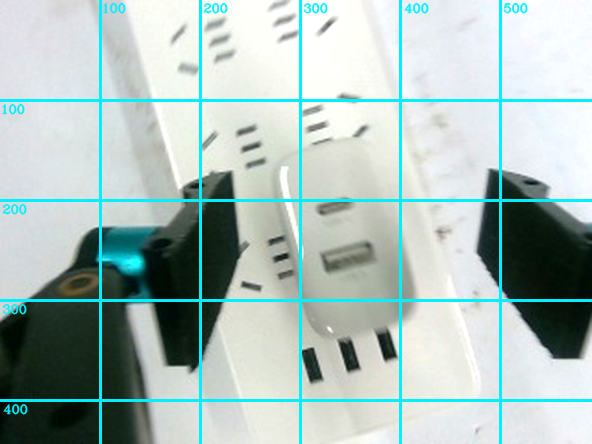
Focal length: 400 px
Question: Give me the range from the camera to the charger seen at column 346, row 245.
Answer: 14.3 centimetres

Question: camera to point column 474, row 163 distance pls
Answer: 16.8 centimetres

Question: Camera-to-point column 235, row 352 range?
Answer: 14.7 centimetres

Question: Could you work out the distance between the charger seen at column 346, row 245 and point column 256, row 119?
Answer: 5.7 centimetres

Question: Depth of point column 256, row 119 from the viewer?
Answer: 14.9 centimetres

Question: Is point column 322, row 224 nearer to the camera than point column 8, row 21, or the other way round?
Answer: Point column 322, row 224

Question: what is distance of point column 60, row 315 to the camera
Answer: 6.7 centimetres

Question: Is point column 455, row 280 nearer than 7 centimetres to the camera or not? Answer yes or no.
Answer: No

